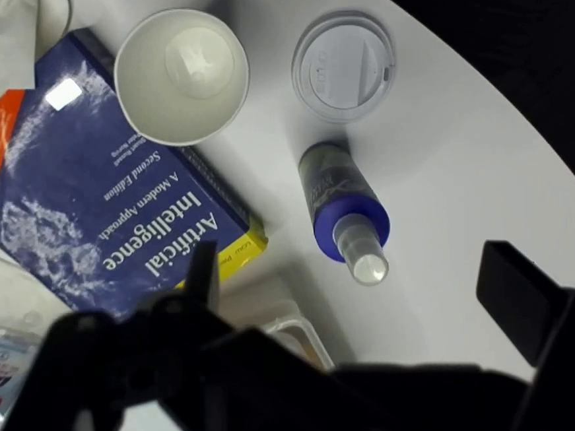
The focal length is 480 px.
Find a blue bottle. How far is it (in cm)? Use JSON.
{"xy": [350, 220], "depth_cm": 29.4}
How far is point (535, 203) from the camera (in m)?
0.461
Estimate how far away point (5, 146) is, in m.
0.395
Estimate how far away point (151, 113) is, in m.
0.338
